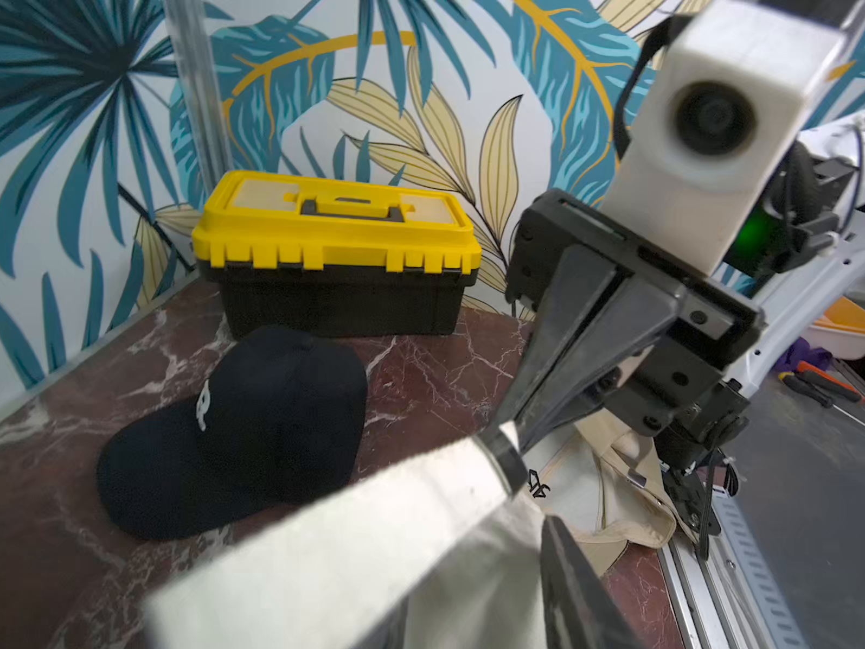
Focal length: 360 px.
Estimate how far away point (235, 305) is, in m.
0.48
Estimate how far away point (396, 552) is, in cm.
6.7
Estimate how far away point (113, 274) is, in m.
0.51
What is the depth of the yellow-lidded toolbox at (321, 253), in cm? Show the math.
Actual size ≈ 34.9 cm
Edges: (196, 254), (480, 252)
Size in the image = √((480 - 196)² + (254 - 252)²) = 284 px
Distance from the camera = focal length · actual size / size in the image = 360 · 34.9 / 284 = 44.2 cm
